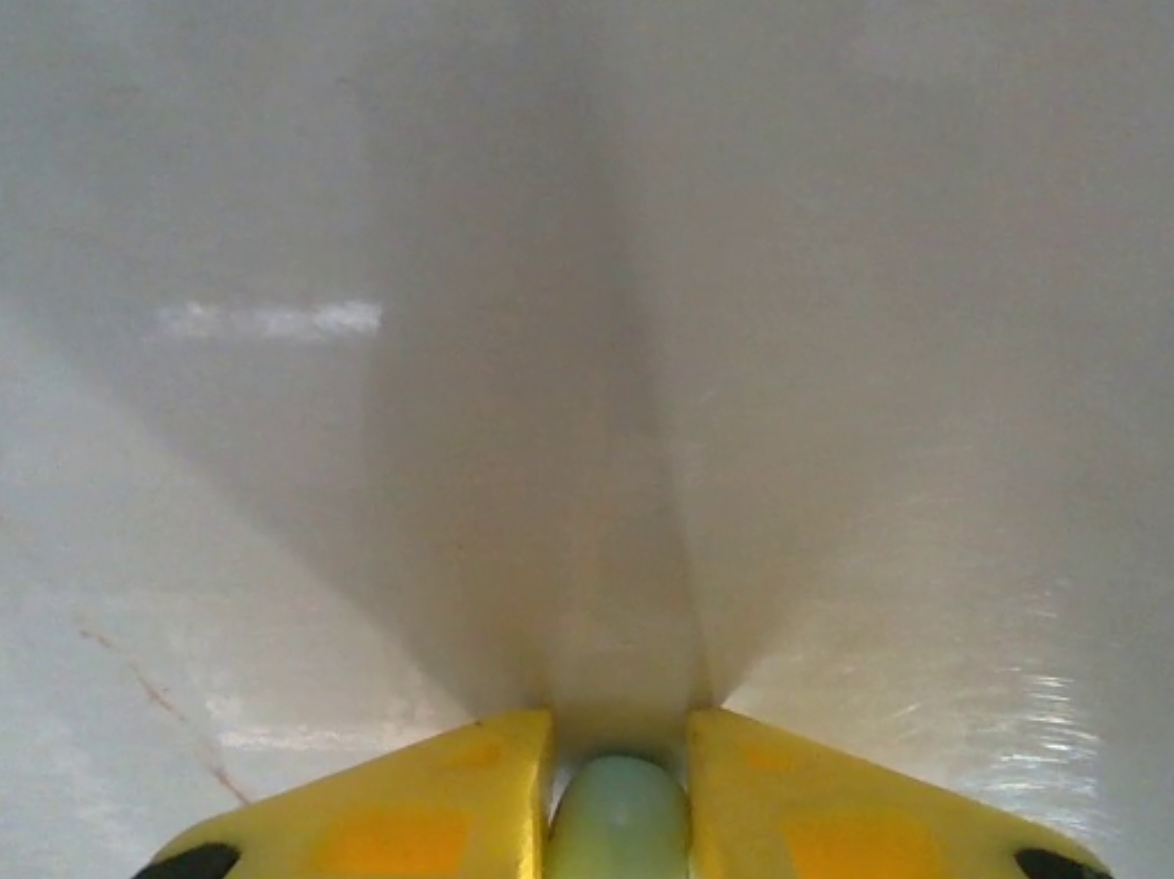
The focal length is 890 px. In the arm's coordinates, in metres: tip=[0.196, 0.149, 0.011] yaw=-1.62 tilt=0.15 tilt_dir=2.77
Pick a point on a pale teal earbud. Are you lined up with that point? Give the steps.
Pale teal earbud: pixel (617, 846)
Where the gripper would land: (622, 750)
Error right in the image ≈ 0.000 m
Error up in the image ≈ 0.000 m
Image right, in the arm's axes = (cos(yaw), sin(yaw)) = (cos(-1.62), sin(-1.62)) = (-0.049, -0.999)
Image up, in the arm's axes = (-sin(yaw), cos(yaw)) = (0.999, -0.049)
Move = error right × image right + error up × image up = 0.000 × (-0.049, -0.999) + 0.000 × (0.999, -0.049) = (0.000, 0.000) m
Goal = tip + move = (0.196, 0.149) + (0.000, 0.000) = (0.196, 0.149) m
Distance to move = √(0.000² + 0.000²) = 0.000 m
Lined up (within 0.02 m)? 0.000 < 0.02, so yes
